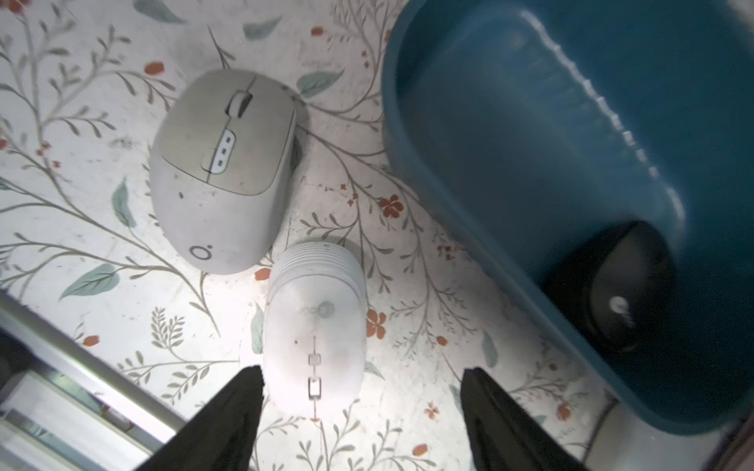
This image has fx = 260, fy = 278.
Q: Checking: how far is the white mouse at (315, 318) from my camera right now?
A: 5.5 inches
Q: Planning a pinch grasp: is the white mouse at (315, 318) narrower than the 4.9 inches finger gap?
A: Yes
